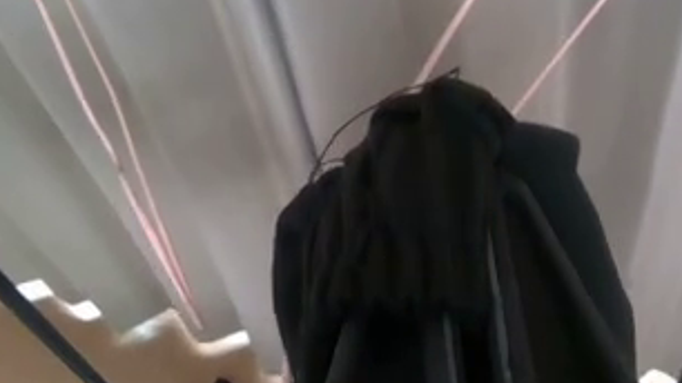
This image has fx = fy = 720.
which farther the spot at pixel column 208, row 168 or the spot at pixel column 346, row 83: the spot at pixel column 208, row 168
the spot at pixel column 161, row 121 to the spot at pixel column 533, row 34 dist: 48.2 centimetres
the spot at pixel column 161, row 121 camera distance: 94.6 centimetres
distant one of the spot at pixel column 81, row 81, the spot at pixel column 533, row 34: the spot at pixel column 81, row 81
